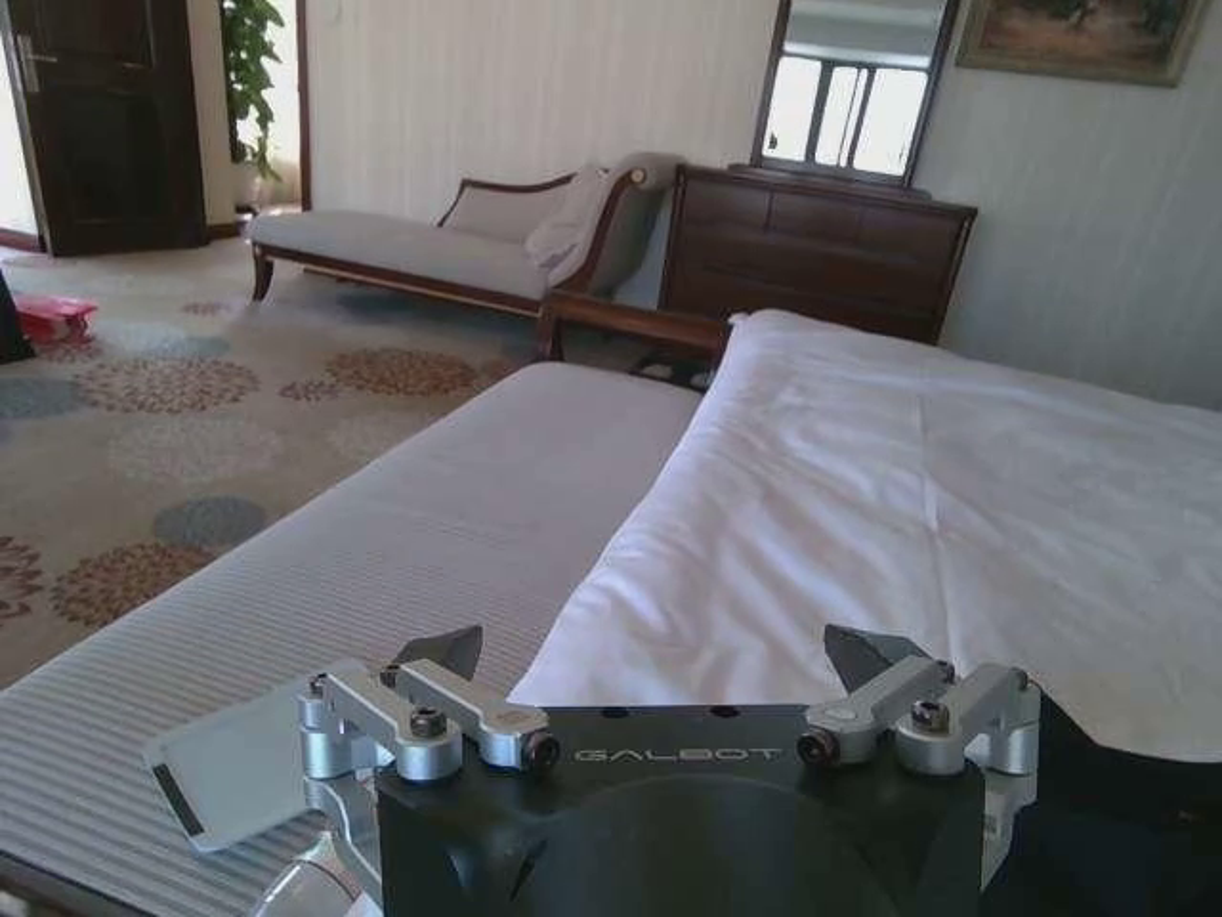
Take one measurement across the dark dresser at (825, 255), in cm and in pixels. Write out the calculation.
True size ≈ 111.5 cm
Edge pixels: (672, 234), (955, 274)
Size in pixels = √((955 − 672)² + (274 − 234)²) = 286 px
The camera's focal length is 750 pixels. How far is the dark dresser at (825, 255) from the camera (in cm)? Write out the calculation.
Distance from the camera = focal length × true size ÷ size in pixels = 750 × 111.5 ÷ 286 = 292.4 cm
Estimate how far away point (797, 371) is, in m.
1.308
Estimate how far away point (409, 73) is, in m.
3.650
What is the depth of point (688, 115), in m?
3.359
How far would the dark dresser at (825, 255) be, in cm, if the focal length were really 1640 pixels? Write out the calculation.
Distance from the camera = focal length × true size ÷ size in pixels = 1640 × 111.5 ÷ 286 = 639.4 cm
